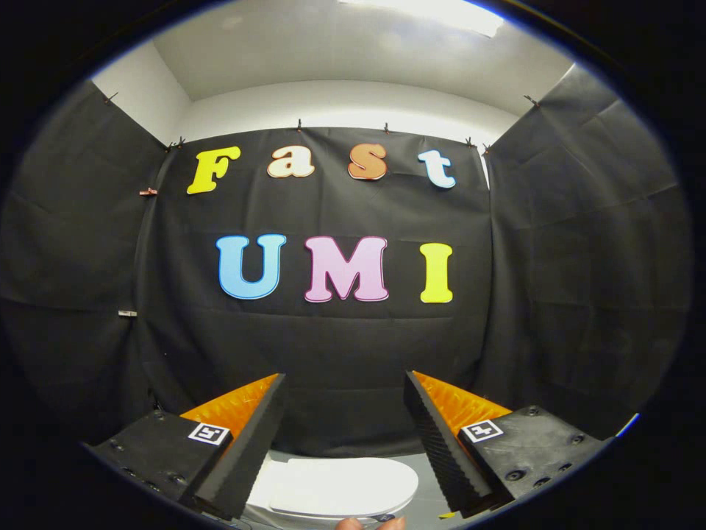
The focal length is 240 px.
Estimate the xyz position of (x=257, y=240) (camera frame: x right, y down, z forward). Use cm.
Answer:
(-43.5, -13.3, 104.0)

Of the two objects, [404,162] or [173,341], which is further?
[404,162]

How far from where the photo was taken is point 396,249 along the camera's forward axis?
107.0 centimetres

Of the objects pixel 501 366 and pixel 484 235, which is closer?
pixel 501 366

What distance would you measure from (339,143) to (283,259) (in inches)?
32.85

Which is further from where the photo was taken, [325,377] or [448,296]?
[448,296]

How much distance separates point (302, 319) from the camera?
957 millimetres

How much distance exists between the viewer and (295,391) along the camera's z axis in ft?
2.908

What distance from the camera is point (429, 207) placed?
3.757 ft

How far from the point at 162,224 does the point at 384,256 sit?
1.250 m

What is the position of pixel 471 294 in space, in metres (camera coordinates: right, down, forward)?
(0.571, 0.158, 1.052)

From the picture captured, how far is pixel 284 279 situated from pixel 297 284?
0.061 meters

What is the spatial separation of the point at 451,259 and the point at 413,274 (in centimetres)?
22.0

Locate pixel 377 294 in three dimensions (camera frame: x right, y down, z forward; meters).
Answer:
(0.105, 0.140, 1.009)

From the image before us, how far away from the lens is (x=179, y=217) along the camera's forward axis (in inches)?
41.78

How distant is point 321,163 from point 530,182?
1086 mm

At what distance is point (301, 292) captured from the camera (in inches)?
38.81

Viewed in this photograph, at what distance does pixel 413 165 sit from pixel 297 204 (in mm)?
688

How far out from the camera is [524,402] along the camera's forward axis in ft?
2.173

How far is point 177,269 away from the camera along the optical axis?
98.5cm

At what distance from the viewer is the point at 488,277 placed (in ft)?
3.544
